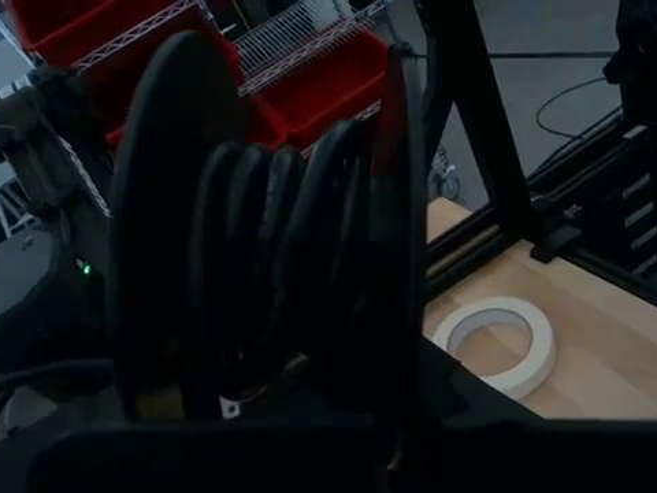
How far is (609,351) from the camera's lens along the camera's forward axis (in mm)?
364

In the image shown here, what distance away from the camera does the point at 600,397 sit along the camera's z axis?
339 millimetres

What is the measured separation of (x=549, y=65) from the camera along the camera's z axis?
104.42 inches

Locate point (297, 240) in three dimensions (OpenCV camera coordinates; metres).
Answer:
(-0.006, -0.001, 0.084)

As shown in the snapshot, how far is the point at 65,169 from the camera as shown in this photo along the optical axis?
332 millimetres

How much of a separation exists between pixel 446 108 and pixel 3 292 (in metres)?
0.405

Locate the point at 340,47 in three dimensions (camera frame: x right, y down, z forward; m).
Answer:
(0.065, -1.090, 2.422)

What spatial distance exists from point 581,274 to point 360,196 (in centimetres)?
43.5

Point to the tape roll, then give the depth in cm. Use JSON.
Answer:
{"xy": [496, 341], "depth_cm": 42.7}

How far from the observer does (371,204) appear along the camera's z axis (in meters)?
0.087

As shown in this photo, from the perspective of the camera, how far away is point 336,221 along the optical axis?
0.085m

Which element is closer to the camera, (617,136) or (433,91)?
(433,91)

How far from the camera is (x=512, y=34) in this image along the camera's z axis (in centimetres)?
325.5

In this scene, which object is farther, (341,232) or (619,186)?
(619,186)

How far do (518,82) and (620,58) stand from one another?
2418 mm

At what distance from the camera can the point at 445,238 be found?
1.835ft

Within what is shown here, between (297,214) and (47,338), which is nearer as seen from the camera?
(297,214)

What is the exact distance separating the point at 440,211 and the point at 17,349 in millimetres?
552
